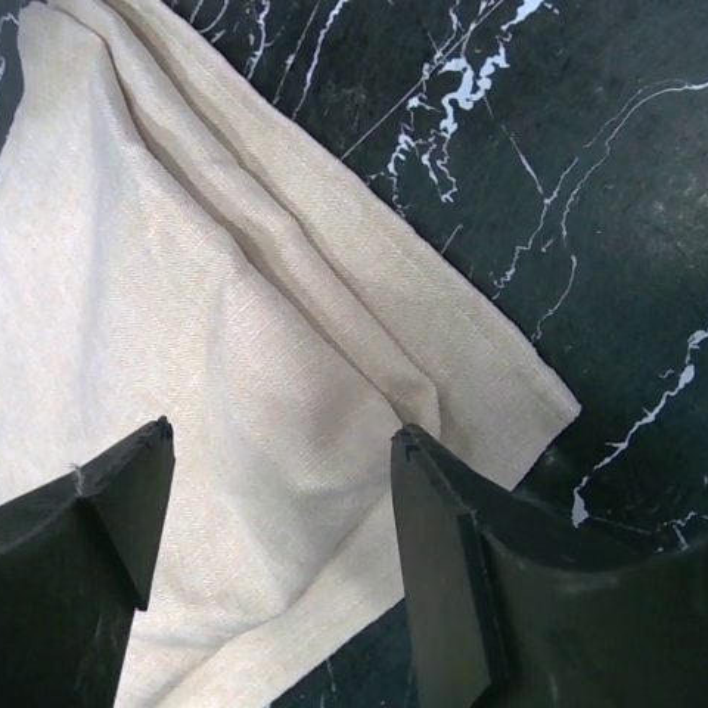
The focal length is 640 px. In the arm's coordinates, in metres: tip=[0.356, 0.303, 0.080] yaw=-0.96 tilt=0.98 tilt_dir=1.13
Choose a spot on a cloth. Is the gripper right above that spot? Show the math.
Cloth: at (191, 280)
Spot straight below the gripper: (358, 415)
Gap right in the picture ≈ -0.060 m
Gap up in the picture ≈ 0.040 m
Picture right, in the arm's axes = (cos(yaw), sin(yaw)) = (cos(-0.96), sin(-0.96)) = (0.574, -0.819)
Picture up, in the arm's axes = (-sin(yaw), cos(yaw)) = (0.819, 0.574)
Move = gap right * picture right + gap up * picture up = -0.060 * (0.574, -0.819) + 0.040 * (0.819, 0.574) = (-0.002, 0.072) m
Target = tip + move = (0.356, 0.303) + (-0.002, 0.072) = (0.354, 0.375) m
Distance to move = sqrt((-0.002)^2 + 0.072^2) = 0.072 m
Lined up (within 0.02 m)? 0.072 >= 0.02, so no
